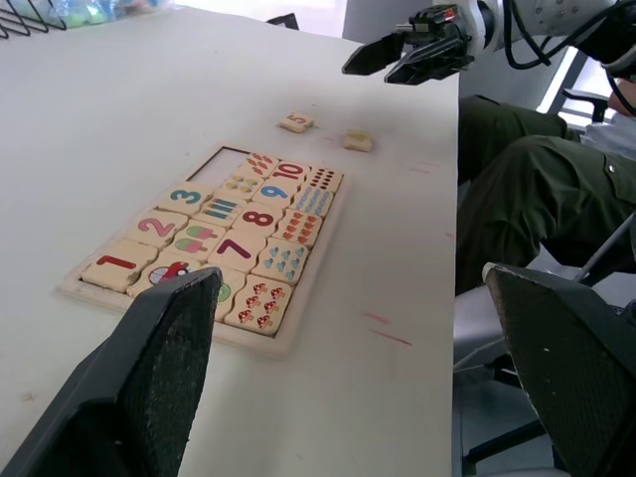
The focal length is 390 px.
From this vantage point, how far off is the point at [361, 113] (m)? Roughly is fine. It's roughly 0.47 metres from the lens.
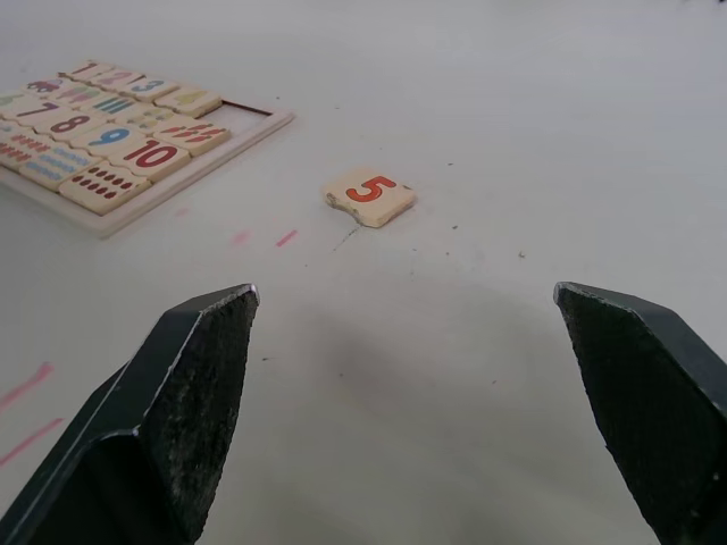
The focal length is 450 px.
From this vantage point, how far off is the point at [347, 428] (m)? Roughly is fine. It's roughly 0.12 metres from the lens.
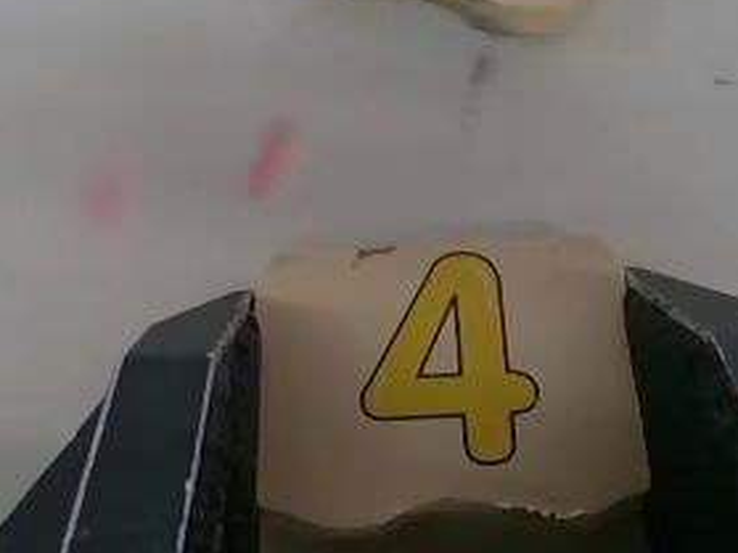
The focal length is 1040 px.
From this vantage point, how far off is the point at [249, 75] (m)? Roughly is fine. It's roughly 0.12 metres from the lens.
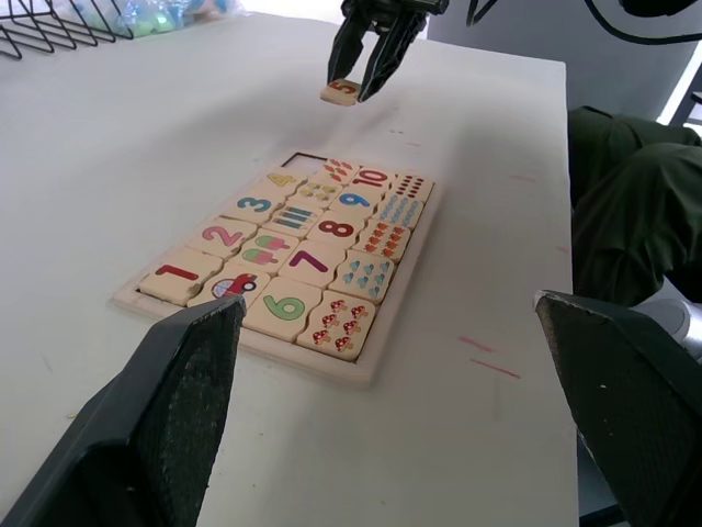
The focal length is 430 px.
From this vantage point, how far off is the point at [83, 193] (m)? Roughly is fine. It's roughly 0.27 metres from the lens.
